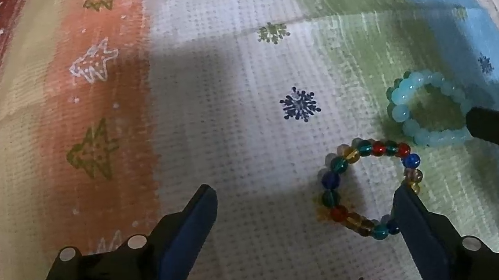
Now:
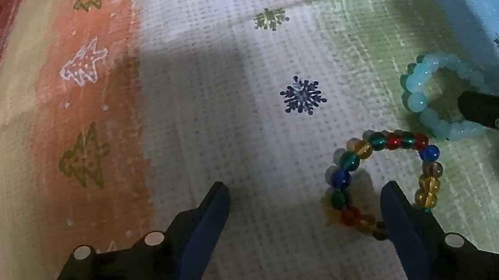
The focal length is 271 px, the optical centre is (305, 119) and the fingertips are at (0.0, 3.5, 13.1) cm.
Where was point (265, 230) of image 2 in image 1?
[262, 224]
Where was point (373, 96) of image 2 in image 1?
[362, 108]
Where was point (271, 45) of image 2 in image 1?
[273, 57]
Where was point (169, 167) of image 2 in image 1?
[177, 163]
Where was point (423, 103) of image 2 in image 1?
[405, 114]
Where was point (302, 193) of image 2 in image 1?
[296, 192]
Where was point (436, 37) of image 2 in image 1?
[423, 56]
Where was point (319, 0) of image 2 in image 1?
[318, 18]
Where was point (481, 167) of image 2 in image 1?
[459, 176]
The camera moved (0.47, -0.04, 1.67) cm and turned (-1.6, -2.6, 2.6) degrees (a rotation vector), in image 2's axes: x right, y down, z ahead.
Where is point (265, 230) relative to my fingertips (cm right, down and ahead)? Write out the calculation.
Match in image 1: (262, 224)
Lens distortion: small
With the camera's turn undone = (262, 224) rotated by (1.6, 2.6, -2.6) degrees = (279, 216)
Shift in x = 279 - 265 = 14 px
Pixels from centre = 279 - 305 = -26 px
Depth = (focal length * move right - pixels from centre * move ahead) / shift = (271 * 0.47 - (-26) * 1.67) / 14 = (127.37 - (-43.42)) / 14 = 170.79 / 14 = 12.2 cm
Right of the camera: about -1.9 cm
Down from the camera: about 5.4 cm
From the fingertips = (right, down, depth) - fingertips = (-1.9, 5.4, 12.2) - (0.0, 3.5, 13.1) = (-1.9, 1.9, -0.9) cm
Is that point where the fingertips would close? maybe
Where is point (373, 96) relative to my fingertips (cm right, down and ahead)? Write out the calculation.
Match in image 1: (362, 108)
Lens distortion: small
With the camera's turn undone = (362, 108) rotated by (1.6, 2.6, -2.6) degrees = (374, 97)
Shift in x = 374 - 373 = 1 px, too small to triangulate
Estimated depth: about 14.8 cm
Right of the camera = (x - centre x) * depth / focal length = (373 - 305) * 14.8 / 271 = 3.7 cm
Down from the camera = (y - centre y) * depth / focal length = (96 - 119) * 14.8 / 271 = -1.3 cm
From the fingertips = (right, down, depth) - fingertips = (3.7, -1.3, 14.8) - (0.0, 3.5, 13.1) = (3.7, -4.8, 1.7) cm
Is that point where the fingertips would close? no
